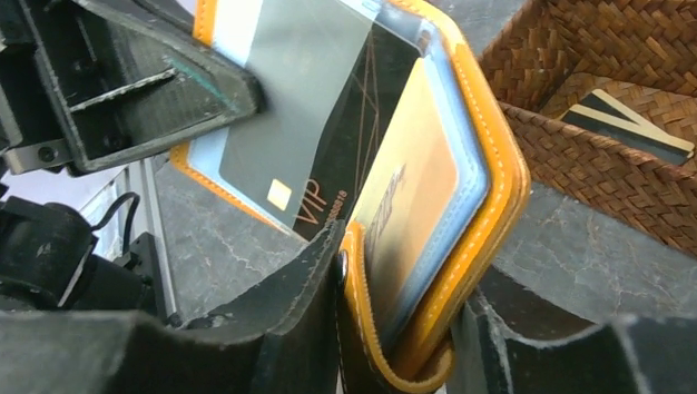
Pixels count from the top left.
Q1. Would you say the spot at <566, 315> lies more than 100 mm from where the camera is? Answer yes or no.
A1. no

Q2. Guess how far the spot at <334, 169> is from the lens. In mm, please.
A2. approx. 158 mm

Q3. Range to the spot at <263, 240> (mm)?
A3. approx. 452 mm

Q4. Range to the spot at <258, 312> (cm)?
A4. approx. 8.1 cm

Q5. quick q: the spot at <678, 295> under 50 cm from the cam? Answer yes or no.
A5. yes

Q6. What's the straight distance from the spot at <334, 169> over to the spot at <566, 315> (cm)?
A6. approx. 9.5 cm

